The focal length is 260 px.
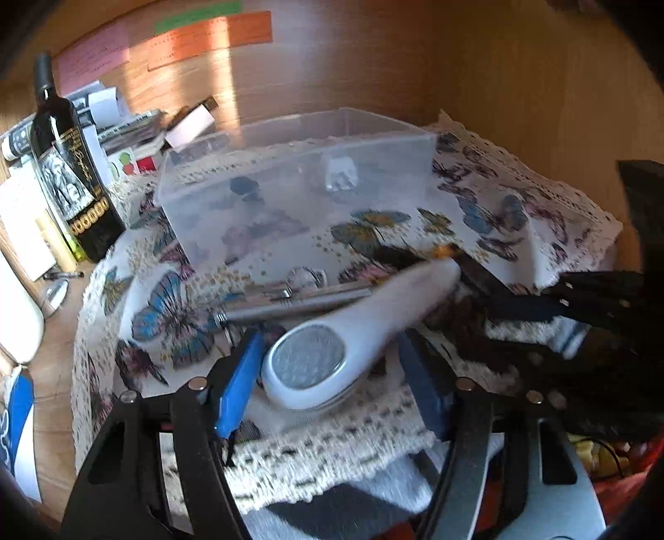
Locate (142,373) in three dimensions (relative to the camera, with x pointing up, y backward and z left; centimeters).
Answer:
(-6.8, -12.2, 12.4)

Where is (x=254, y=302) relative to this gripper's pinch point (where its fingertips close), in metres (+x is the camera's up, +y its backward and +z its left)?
(0.013, -0.031, 0.051)

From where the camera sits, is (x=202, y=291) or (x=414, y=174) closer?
(x=202, y=291)

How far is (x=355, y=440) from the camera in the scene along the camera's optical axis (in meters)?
0.10

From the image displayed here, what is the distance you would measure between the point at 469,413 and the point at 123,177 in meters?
0.39

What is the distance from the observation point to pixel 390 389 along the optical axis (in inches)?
4.83

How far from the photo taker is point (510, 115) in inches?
11.00

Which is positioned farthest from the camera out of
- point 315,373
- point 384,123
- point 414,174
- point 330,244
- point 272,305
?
point 384,123

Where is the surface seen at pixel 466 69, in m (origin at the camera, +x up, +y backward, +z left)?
(0.358, -0.305, -0.240)

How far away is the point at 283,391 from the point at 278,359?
0.01 m

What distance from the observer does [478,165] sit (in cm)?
34.7

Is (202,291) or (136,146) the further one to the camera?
(136,146)

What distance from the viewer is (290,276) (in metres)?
0.18

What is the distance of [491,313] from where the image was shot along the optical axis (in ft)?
0.47

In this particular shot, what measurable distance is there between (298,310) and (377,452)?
9.5 centimetres

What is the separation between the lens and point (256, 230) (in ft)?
0.65

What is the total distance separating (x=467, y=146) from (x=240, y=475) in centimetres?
53.3

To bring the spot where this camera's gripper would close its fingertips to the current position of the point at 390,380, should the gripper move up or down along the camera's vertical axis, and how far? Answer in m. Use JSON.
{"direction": "down", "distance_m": 0.026}

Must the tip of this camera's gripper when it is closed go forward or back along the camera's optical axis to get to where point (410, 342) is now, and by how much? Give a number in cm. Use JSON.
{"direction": "back", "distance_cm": 3.2}

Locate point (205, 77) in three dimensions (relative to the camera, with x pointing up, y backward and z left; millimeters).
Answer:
(304, -282, 202)

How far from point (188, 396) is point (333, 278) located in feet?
0.44

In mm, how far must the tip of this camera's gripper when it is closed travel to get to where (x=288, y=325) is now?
36

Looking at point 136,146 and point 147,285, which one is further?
point 136,146

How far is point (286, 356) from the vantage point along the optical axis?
10.9 cm

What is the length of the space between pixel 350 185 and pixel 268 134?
16.0 cm

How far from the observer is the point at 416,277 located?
0.15m

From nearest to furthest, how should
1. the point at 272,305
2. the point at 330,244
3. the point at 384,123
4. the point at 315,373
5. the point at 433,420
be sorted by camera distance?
the point at 433,420
the point at 315,373
the point at 272,305
the point at 330,244
the point at 384,123
